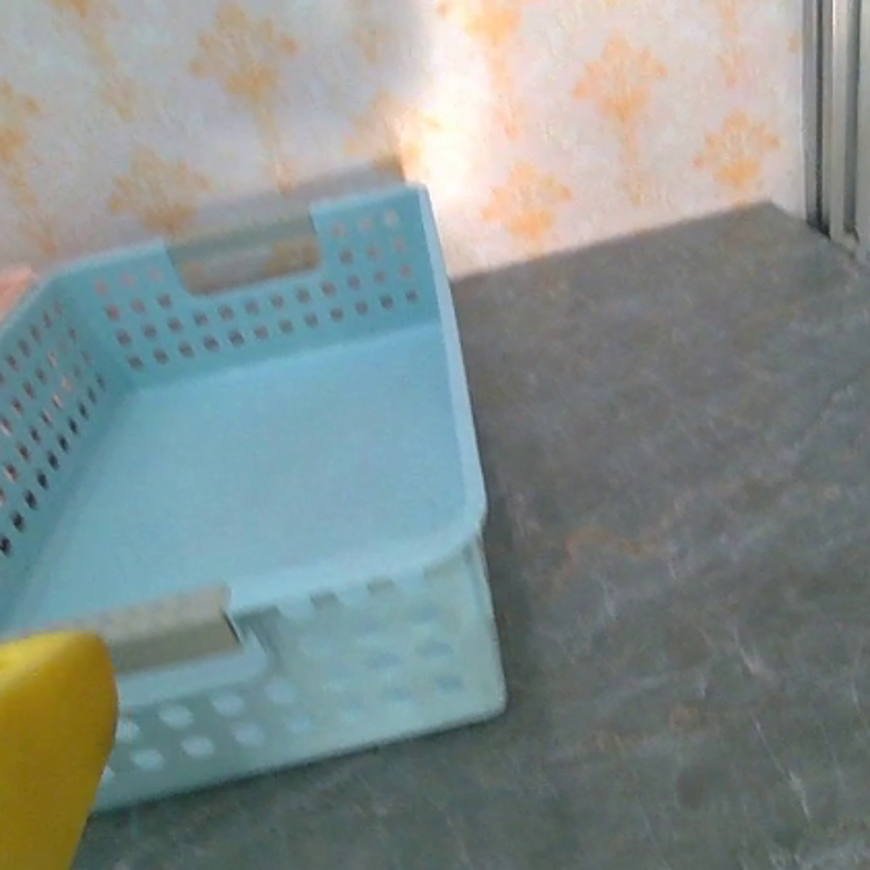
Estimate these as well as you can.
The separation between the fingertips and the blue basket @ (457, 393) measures 16cm.
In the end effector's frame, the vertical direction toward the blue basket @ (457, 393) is down.
